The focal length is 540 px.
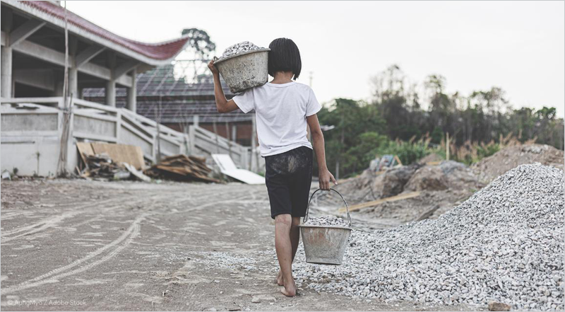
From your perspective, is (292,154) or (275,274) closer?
(292,154)

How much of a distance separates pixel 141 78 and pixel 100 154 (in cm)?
2121

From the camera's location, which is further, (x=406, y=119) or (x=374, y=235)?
(x=406, y=119)

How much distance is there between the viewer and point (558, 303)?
3229mm

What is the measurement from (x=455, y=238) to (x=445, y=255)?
1.59ft

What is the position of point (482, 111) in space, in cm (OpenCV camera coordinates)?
(1605, -357, 4294)

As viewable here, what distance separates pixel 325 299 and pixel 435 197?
7.45 metres

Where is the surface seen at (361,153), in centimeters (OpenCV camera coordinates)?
(521, -19, 3512)

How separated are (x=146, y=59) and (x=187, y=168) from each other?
815cm

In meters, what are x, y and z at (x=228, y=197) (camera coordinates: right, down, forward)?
(-1.20, 0.92, 11.85)

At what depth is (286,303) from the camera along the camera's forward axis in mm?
3383

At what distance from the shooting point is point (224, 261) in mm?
4828

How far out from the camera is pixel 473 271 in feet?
12.3

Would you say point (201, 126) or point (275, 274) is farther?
point (201, 126)

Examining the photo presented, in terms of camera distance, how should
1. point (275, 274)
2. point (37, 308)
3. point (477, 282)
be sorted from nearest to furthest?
point (37, 308)
point (477, 282)
point (275, 274)

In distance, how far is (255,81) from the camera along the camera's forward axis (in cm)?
366

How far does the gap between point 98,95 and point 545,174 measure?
32.6 m

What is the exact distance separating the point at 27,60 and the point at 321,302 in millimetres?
20342

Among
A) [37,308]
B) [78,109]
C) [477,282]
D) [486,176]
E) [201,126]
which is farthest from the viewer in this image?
[201,126]

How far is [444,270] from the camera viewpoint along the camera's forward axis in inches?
150

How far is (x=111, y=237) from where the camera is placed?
5770mm

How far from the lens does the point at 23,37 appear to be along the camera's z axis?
659 inches

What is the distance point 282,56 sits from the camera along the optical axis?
3.73 metres
